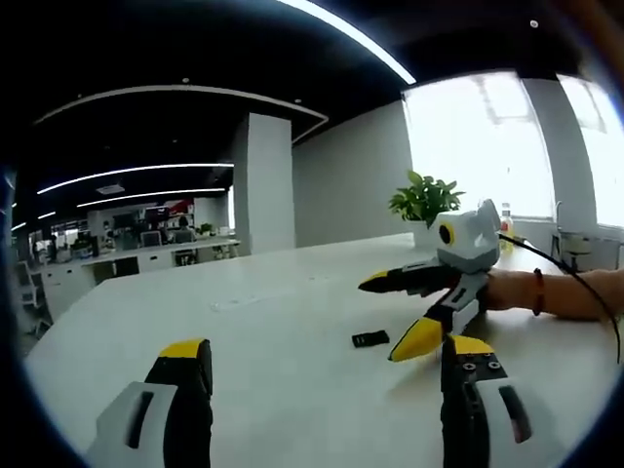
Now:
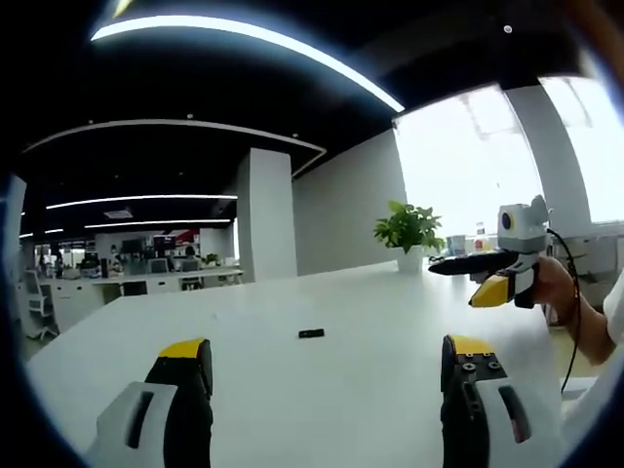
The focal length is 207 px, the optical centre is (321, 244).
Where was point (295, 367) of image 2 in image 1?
[379, 407]
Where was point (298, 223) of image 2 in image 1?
[297, 192]
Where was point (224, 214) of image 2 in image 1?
[219, 183]
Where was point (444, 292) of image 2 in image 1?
hidden
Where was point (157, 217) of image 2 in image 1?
[150, 189]
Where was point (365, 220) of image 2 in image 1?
[368, 191]
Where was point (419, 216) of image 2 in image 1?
[441, 190]
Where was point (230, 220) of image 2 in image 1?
[225, 189]
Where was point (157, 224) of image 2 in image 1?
[150, 196]
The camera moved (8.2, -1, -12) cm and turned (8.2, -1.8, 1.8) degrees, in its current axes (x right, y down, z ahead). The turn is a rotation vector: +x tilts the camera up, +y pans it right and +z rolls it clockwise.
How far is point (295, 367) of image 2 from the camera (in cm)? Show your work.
In image 1: (379, 407)
Lens distortion: too large to triangulate
Depth ≈ 21.5 cm
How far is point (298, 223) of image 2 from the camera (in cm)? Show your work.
In image 1: (297, 192)
Lens distortion: small
Corrected for the turn = (297, 192) rotated by (-8.2, 1.8, -1.8) degrees = (303, 223)
Disparity in x = 303 - 298 = 5 px, too small to triangulate
Depth ≈ 406.9 cm
